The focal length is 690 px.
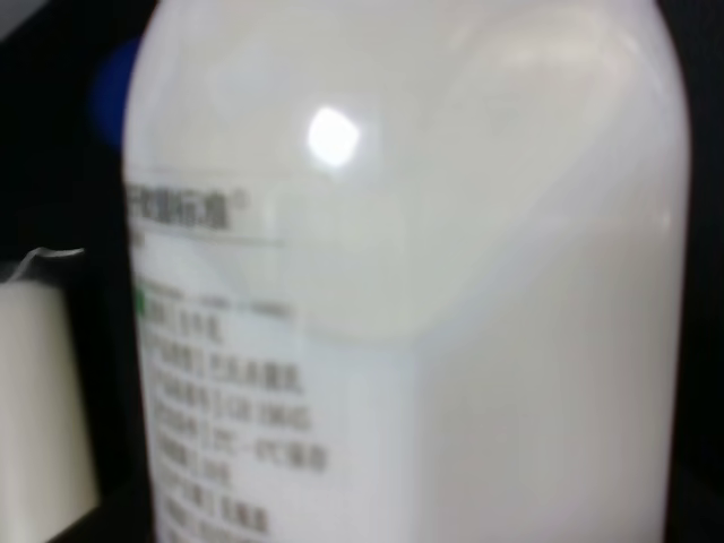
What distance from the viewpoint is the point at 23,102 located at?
17.44 inches

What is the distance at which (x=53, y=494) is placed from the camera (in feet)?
1.035

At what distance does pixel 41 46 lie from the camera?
1.508 ft

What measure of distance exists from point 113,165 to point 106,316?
0.097 meters

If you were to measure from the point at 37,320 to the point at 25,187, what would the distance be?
0.372 feet

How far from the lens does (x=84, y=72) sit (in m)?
0.449

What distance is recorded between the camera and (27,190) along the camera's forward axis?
1.373 ft

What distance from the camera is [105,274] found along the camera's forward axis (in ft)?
1.295

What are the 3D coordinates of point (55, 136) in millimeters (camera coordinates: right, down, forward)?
(-190, -82, 432)

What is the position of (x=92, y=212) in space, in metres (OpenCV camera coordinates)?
(-0.159, -0.033, 0.411)

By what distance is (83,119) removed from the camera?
435mm

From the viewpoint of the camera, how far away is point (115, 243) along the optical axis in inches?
15.83

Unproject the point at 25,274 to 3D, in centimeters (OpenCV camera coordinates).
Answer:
(-17.7, 0.3, 36.6)

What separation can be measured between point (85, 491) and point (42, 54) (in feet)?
0.952

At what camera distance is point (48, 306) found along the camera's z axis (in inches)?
13.96

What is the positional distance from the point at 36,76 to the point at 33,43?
1.11 inches

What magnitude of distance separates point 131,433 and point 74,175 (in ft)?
0.537
